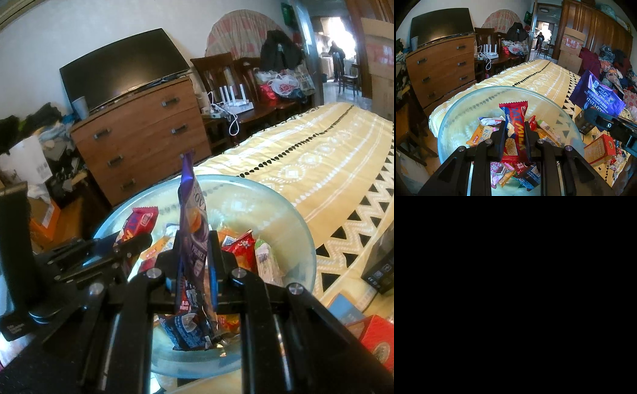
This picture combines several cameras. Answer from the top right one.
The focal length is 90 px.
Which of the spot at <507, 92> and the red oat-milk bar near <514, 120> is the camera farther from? spot at <507, 92>
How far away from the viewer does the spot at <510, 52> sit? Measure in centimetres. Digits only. 162.1
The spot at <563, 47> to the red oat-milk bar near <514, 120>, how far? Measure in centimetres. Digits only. 177.4
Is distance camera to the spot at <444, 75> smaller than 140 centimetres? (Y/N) Y
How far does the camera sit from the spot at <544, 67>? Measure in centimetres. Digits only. 92.2
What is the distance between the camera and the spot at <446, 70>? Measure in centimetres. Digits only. 69.3
